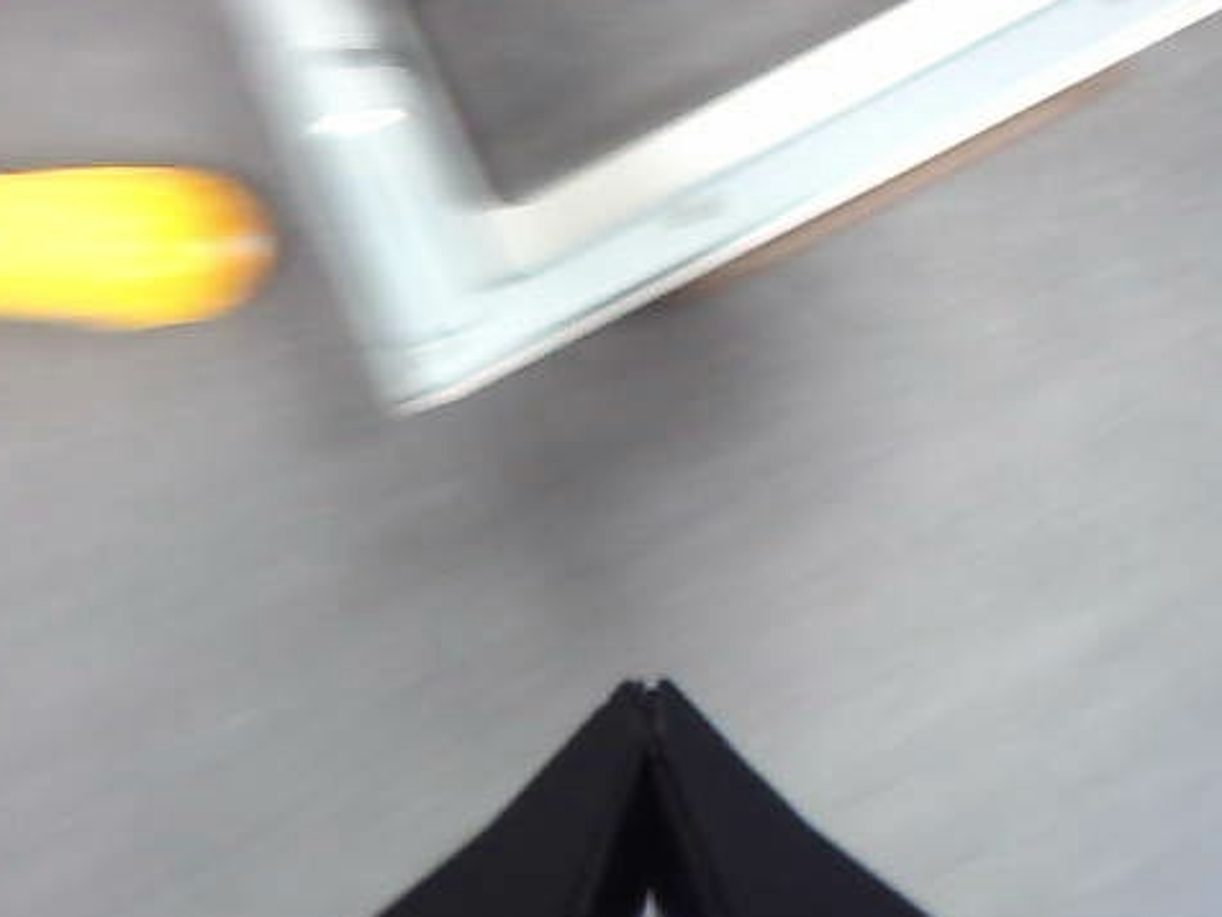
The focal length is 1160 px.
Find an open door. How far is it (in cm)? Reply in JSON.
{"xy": [578, 253], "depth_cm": 31.5}
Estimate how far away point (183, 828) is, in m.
0.328
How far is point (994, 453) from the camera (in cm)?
32.9
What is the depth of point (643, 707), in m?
0.122
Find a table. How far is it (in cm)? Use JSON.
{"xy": [1038, 458], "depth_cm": 32.8}
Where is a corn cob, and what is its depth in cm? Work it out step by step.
Pixel: (37, 247)
Endpoints: (43, 170), (43, 319)
Size in pixels = 319 − 170 = 149 px
Physical size ≈ 4.3 cm
Depth = focal length × physical size ÷ size in pixels = 1160 × 4.3 ÷ 149 = 33.5 cm
